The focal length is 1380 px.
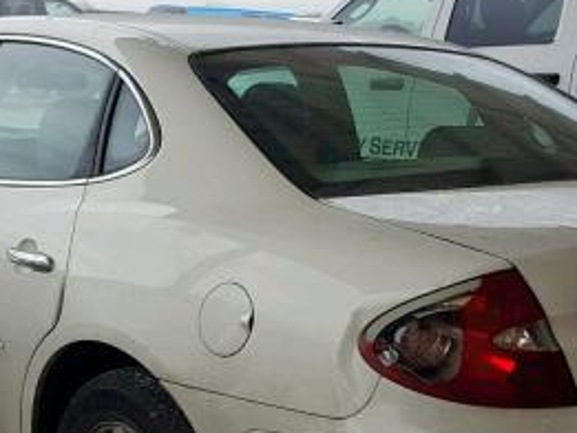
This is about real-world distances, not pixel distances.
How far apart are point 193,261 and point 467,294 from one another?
66 centimetres

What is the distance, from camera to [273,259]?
9.15 ft

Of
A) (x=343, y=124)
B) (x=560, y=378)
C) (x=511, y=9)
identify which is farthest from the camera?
(x=511, y=9)

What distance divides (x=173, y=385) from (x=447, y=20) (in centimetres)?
469

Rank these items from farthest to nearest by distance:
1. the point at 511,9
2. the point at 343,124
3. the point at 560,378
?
1. the point at 511,9
2. the point at 343,124
3. the point at 560,378

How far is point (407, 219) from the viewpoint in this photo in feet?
9.21

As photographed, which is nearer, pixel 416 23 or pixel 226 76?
pixel 226 76

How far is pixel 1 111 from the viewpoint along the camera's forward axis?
3.86 meters

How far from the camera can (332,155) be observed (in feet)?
10.4

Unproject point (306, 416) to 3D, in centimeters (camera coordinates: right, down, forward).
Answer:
(3, 38, 264)

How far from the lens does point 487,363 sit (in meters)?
2.54

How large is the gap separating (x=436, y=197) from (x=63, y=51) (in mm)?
1246

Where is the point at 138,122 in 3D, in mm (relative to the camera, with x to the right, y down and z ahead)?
(-364, -227, 3354)

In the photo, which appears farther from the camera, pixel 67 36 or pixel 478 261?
pixel 67 36

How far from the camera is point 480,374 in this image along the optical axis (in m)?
2.54

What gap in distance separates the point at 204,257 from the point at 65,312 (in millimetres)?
479

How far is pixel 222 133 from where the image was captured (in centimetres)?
317

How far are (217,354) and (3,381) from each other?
2.95ft

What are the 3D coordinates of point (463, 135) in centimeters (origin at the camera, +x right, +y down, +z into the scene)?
(44, -20, 348)

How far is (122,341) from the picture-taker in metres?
3.04

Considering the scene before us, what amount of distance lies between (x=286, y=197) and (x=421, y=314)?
0.50 meters

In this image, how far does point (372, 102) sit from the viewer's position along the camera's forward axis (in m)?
3.56

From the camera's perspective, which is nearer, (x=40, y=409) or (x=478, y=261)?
(x=478, y=261)
